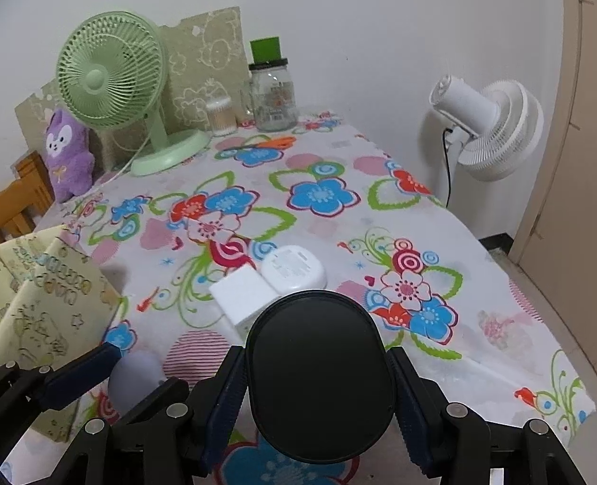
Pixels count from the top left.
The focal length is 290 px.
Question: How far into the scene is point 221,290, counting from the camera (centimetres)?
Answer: 20.8cm

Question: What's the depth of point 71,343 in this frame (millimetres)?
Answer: 173mm

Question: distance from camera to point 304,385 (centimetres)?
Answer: 9.8cm

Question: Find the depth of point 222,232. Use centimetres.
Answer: 30.0cm

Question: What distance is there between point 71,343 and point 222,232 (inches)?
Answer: 7.3in

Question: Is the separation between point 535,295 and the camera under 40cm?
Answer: no

